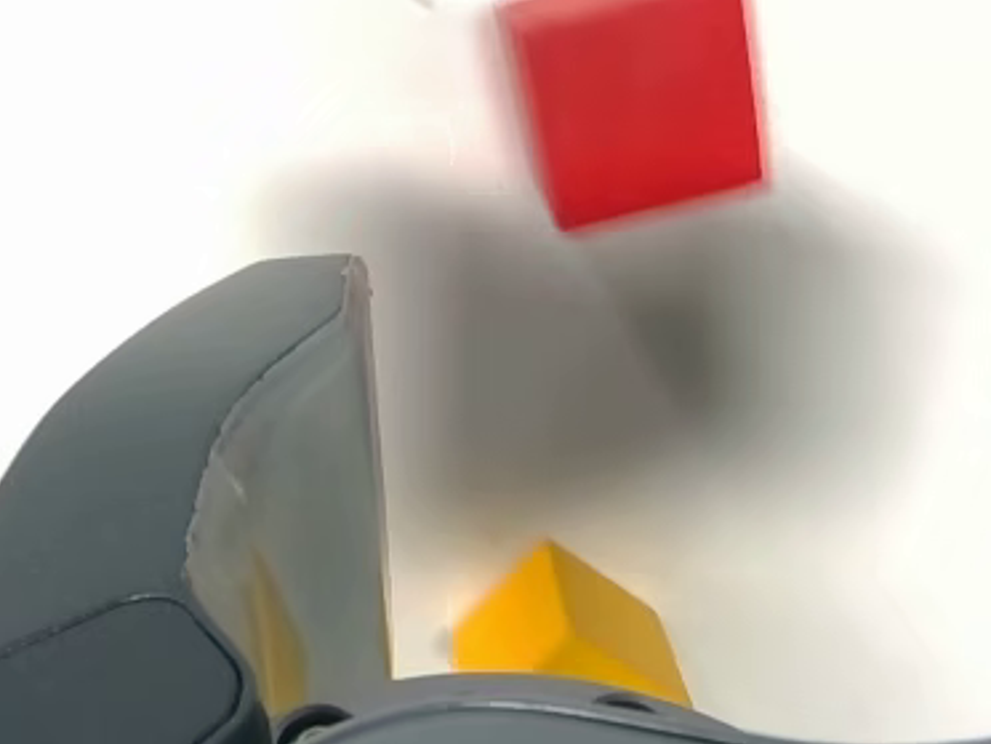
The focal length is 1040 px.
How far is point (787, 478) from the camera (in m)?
0.26
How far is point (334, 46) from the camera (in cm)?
22.0
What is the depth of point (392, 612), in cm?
28.1
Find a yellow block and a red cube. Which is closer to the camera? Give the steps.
Yellow block: pixel (555, 620), depth ≈ 24.5 cm
Red cube: pixel (632, 60), depth ≈ 17.7 cm
Comparison: 17.7 < 24.5
Closer to the camera: red cube
